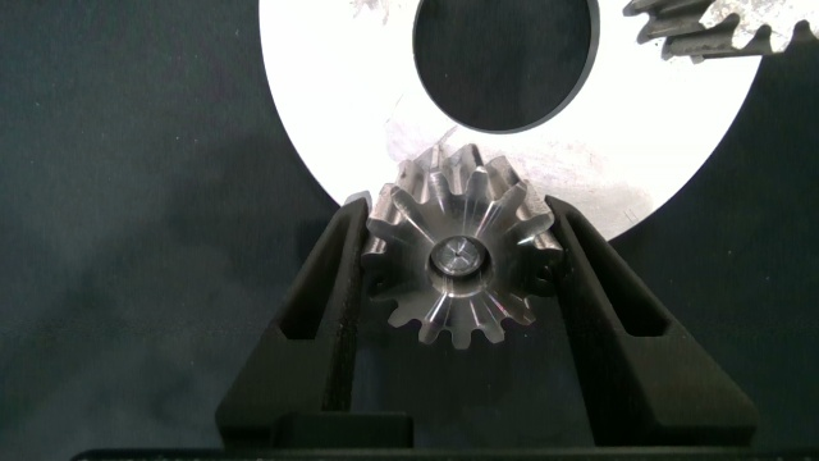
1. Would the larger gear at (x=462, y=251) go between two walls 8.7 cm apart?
Yes.
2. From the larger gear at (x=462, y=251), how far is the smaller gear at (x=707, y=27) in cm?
8.1 cm.
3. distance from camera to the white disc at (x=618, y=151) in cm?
12.1 cm.
